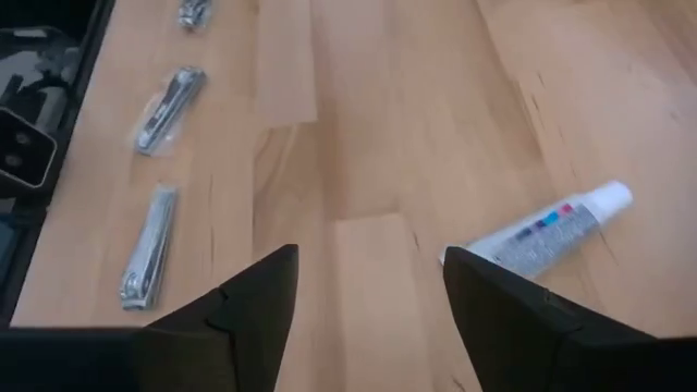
1. Fingertips: closer than 10 inches to the white cap near 608,199?
A) No
B) Yes
B
2. How close are the fingertips to the white toothpaste tube near 526,246, distance-wise?
A) 9 inches
B) 4 inches
C) 6 inches
D) 13 inches
B
